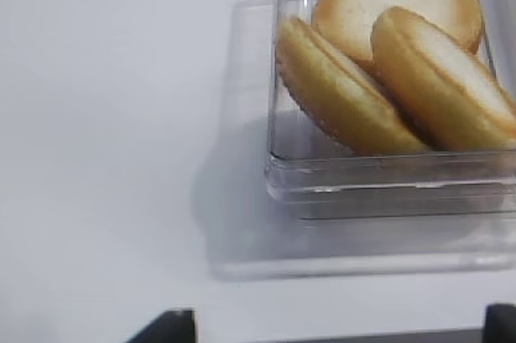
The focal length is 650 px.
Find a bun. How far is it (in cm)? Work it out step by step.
Position in the image: (327, 85)
Edges: (277, 34), (396, 153)
Apparent size = sqrt((396 - 277)^2 + (153 - 34)^2) = 168 px
Actual size: about 7.2 cm
Distance = focal length * actual size / apparent size = 650 * 7.2 / 168 = 27.9 cm
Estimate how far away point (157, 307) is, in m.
0.30
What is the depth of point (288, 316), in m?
0.29
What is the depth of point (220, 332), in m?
0.29
